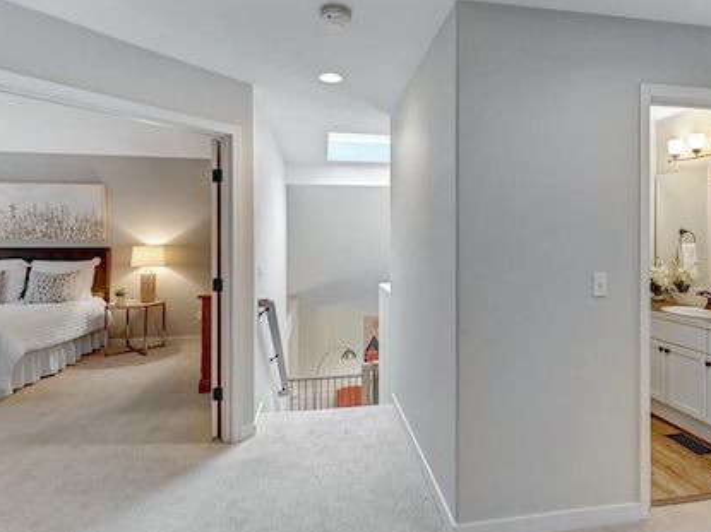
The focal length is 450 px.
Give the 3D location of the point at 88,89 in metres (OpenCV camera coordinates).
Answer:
(-1.34, -0.91, 2.41)

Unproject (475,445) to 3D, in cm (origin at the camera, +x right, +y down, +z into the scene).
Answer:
(54, 79, 199)

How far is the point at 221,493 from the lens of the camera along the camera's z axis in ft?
8.42

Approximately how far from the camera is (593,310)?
1.99 m

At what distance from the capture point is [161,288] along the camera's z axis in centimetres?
636

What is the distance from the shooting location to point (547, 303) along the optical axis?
77.5 inches

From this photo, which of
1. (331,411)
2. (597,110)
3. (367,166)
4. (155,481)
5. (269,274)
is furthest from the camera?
(367,166)

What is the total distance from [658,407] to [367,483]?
2.24 metres

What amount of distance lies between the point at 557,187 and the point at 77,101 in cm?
241

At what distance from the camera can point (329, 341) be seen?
776cm

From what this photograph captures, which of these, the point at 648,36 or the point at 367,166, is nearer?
the point at 648,36

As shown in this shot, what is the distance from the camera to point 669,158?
11.4ft

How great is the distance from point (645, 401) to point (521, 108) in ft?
4.92

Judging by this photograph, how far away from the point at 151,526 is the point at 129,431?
51.4 inches

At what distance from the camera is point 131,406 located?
13.2 ft

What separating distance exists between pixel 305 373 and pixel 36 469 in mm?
5036

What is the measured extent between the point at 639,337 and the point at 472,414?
0.89 meters

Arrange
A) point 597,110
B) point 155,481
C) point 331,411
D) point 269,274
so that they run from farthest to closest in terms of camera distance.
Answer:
point 269,274, point 331,411, point 155,481, point 597,110

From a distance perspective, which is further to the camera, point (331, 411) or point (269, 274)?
point (269, 274)

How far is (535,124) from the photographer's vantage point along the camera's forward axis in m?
1.91

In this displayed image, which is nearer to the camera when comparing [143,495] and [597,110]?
[597,110]

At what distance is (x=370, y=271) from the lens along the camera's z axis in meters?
7.25

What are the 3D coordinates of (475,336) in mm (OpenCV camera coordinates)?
(541, 307, 1957)
